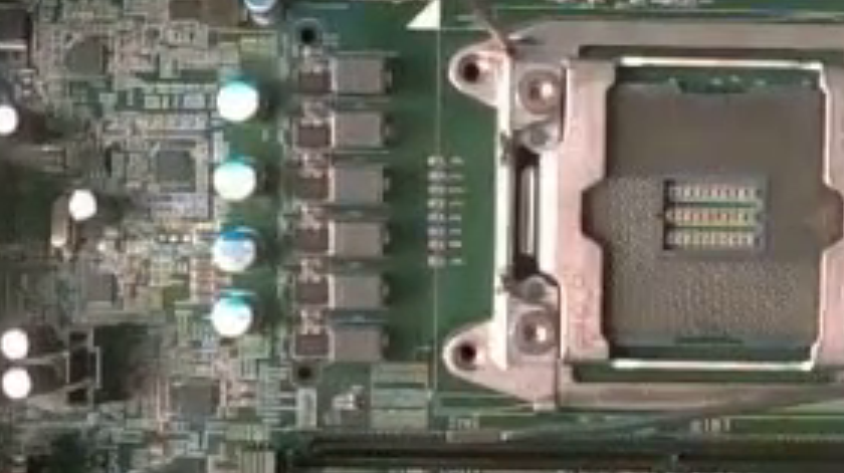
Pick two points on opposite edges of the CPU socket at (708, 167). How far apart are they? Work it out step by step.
Real span: about 7.5 cm
Endpoints: (708, 22), (708, 402)
Span in pixels = 402 - 22 = 380 px
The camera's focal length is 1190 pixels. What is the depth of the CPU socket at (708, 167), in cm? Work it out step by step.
Depth = focal length * real span / span in pixels = 1190 * 7.5 / 380 = 23.5 cm
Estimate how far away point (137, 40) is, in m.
0.23
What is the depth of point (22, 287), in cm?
23.6
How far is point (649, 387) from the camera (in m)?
0.24
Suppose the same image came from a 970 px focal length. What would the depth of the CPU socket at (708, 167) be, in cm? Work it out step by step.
Depth = focal length * real span / span in pixels = 970 * 7.5 / 380 = 19.1 cm
